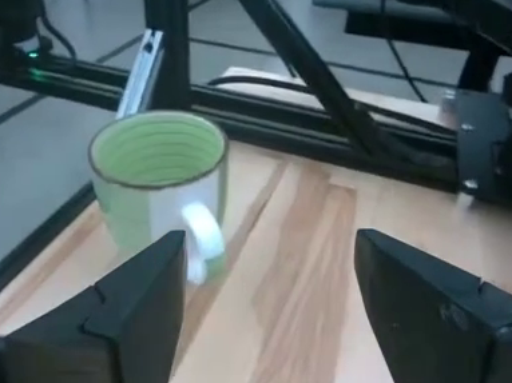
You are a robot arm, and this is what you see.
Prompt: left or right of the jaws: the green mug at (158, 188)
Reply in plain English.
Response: From what I can see, left.

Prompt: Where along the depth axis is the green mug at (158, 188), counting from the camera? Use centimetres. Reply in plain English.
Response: Approximately 24.2 centimeters.

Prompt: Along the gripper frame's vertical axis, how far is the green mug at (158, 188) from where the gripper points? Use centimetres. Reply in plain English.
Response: The gripper should go 3.9 centimeters down.

